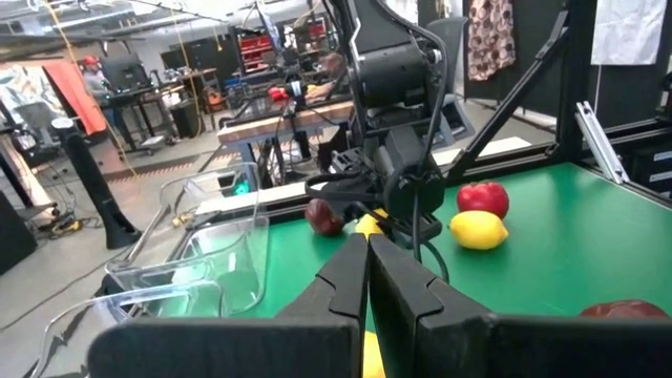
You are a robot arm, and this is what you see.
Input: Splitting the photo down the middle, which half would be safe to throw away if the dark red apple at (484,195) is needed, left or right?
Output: left
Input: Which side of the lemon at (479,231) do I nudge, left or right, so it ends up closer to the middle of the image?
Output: right
